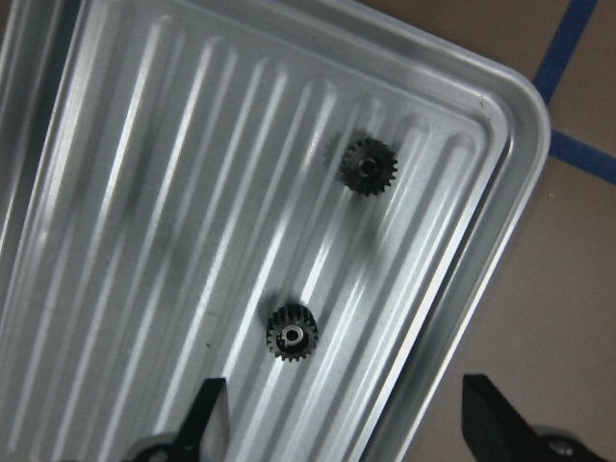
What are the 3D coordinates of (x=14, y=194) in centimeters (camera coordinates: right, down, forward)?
(-11.8, -1.4, 17.8)

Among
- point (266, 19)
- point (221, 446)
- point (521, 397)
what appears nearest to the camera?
point (221, 446)

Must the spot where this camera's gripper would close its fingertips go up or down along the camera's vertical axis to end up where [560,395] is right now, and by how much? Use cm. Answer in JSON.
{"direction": "down", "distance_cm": 2.0}

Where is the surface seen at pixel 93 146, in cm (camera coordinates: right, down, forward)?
(-8.5, -3.3, 17.6)

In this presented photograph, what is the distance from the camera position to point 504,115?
0.585 feet

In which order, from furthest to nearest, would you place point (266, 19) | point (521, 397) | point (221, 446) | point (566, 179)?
point (521, 397)
point (566, 179)
point (266, 19)
point (221, 446)

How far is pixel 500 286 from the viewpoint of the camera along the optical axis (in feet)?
0.648

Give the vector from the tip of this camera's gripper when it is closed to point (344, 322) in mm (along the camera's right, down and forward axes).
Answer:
(3, -17, 36)

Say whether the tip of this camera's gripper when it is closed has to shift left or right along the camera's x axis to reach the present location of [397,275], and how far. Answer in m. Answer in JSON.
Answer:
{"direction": "right", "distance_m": 0.026}

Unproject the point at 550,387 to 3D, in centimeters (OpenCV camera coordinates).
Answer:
(11.3, 7.4, 21.0)

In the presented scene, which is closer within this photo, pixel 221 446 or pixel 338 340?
pixel 221 446

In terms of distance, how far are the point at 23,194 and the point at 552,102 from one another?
0.217 metres

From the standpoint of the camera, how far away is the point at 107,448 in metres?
0.204

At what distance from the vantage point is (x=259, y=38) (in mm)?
170

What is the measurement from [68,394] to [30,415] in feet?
0.069

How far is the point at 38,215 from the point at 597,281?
24.0cm

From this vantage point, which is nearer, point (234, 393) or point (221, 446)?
point (221, 446)

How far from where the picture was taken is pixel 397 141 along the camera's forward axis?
180 millimetres

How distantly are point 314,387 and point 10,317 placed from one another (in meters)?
0.134

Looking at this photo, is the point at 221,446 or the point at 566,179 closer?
the point at 221,446

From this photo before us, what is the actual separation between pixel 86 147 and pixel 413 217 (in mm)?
134

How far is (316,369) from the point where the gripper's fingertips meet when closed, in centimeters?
4.1

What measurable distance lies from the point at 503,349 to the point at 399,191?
9.0cm

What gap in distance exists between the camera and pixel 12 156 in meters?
0.174

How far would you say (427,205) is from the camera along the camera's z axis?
0.186 m

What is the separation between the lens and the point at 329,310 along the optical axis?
0.194 m

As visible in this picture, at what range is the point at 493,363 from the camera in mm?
206
